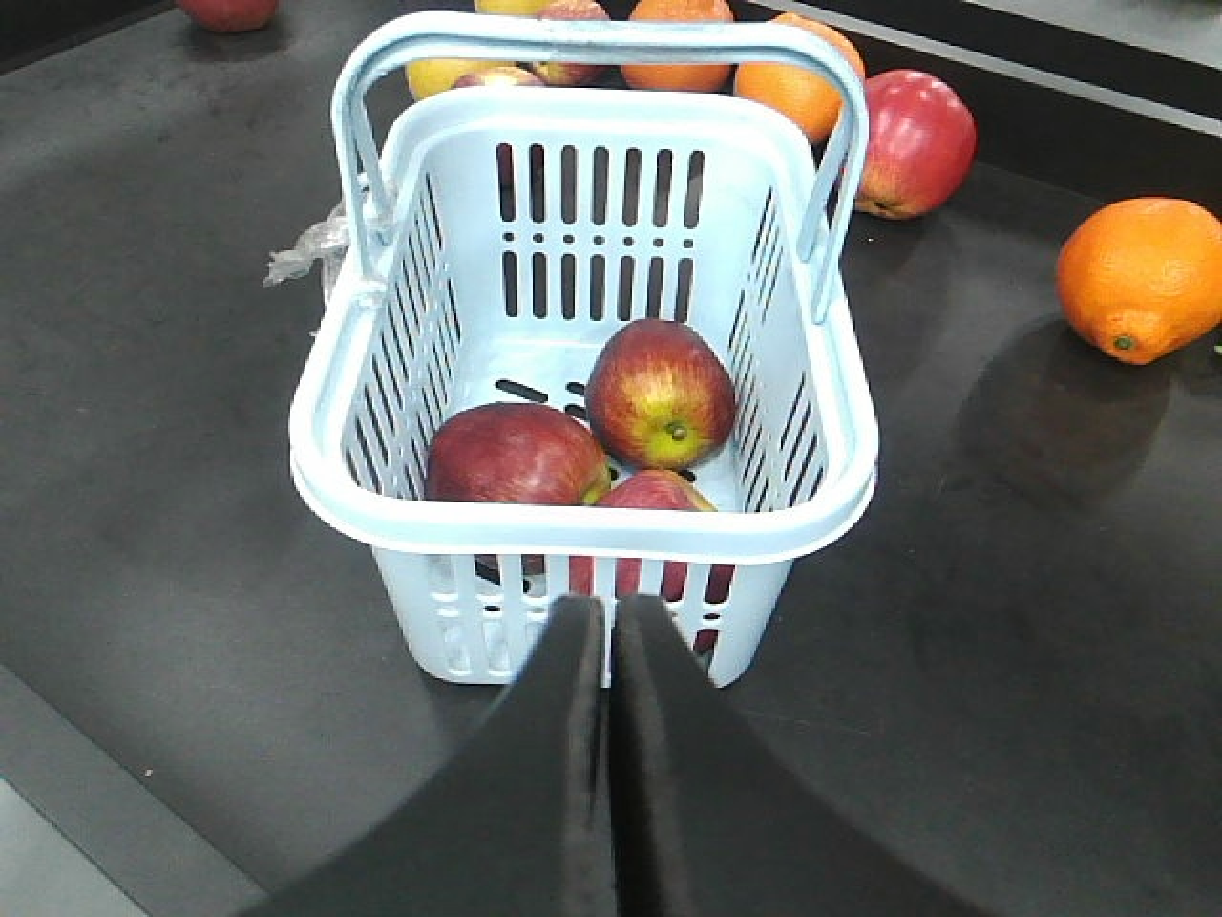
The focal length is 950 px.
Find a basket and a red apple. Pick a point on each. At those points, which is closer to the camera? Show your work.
Basket: pixel (524, 220), depth ≈ 50.8 cm
Red apple: pixel (923, 128), depth ≈ 61.8 cm
Depths: 50.8 < 61.8
Closer: basket
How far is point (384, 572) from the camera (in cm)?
34.6
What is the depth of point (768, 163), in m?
0.46
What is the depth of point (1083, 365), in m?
0.58
